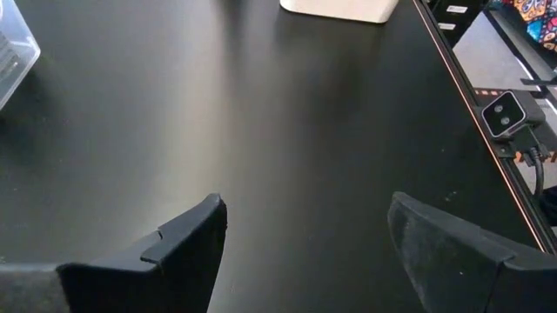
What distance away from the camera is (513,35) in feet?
6.871

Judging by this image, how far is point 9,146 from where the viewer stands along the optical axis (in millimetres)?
267

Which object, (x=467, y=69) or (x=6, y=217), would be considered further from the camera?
(x=467, y=69)

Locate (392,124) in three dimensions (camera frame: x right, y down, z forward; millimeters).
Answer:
(134, -42, 339)

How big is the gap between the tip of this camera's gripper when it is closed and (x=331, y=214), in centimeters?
16.6

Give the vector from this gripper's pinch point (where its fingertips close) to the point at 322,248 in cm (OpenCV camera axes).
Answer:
(2.6, 6.0, 13.9)

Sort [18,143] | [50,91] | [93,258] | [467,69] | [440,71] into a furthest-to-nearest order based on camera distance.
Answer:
[467,69]
[440,71]
[50,91]
[18,143]
[93,258]

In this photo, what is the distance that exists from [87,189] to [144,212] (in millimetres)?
58

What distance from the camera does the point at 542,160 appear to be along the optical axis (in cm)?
30.1

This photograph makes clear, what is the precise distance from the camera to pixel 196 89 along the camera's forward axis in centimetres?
33.2

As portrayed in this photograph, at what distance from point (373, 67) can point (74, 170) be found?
1.234 ft

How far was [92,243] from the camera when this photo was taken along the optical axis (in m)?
0.229

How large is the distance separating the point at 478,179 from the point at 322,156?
17.6 cm

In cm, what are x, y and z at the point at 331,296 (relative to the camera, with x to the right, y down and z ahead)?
(4.1, 11.2, 22.9)

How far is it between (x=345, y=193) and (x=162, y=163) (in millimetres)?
184

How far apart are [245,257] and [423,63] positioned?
372 mm

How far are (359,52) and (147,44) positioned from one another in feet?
0.955

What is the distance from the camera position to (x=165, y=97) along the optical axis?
1.053 ft

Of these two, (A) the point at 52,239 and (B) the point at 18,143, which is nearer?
(A) the point at 52,239

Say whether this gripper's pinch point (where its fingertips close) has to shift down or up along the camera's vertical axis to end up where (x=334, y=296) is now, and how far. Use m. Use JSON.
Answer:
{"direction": "down", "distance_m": 0.093}

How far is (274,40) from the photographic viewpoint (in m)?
0.400

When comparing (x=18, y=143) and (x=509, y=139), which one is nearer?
(x=18, y=143)

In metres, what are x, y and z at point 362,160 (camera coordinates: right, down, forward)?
(0.088, 0.001, 0.305)

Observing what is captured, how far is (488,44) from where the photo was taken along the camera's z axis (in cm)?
202.3

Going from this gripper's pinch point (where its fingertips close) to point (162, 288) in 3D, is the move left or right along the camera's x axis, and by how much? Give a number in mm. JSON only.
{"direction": "left", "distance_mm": 35}

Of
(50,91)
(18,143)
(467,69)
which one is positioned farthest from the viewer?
(467,69)

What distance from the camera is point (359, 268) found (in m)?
0.244
